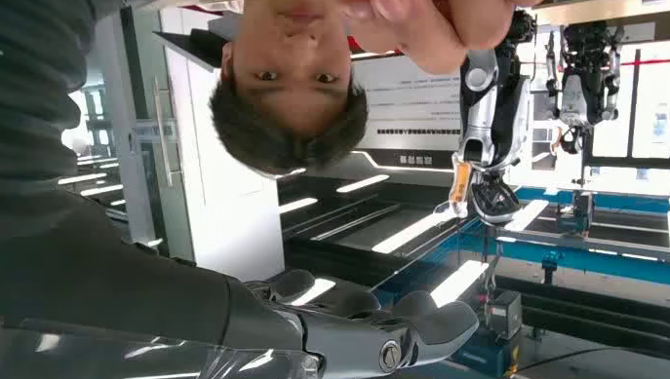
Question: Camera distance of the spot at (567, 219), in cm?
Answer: Close to 398.4 cm.

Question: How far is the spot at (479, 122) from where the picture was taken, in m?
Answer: About 1.624 m.

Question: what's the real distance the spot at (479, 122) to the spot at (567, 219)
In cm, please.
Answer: Roughly 297.4 cm.

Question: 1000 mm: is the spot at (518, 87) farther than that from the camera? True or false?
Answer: True.

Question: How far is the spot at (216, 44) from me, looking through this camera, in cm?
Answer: Approximately 130.8 cm.

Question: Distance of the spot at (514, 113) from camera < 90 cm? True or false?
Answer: False.

